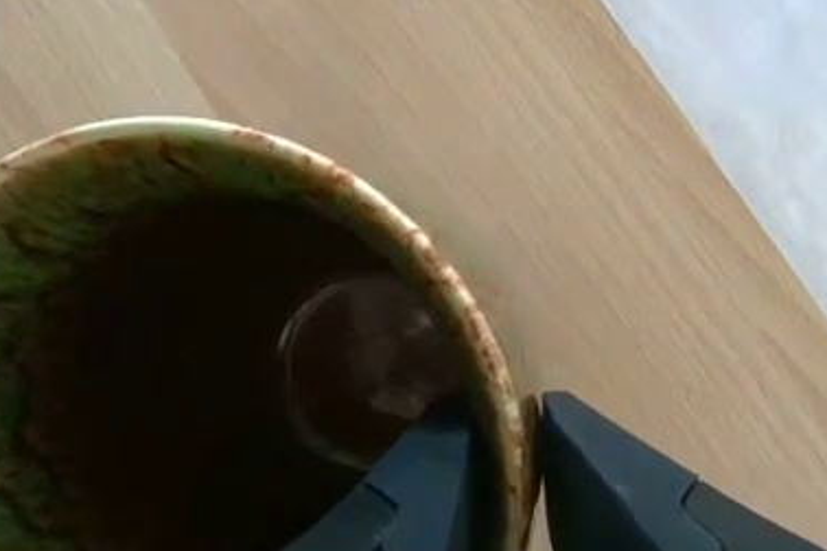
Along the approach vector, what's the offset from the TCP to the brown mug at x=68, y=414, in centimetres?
0.9 cm.
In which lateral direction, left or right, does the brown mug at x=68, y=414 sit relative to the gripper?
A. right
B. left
B
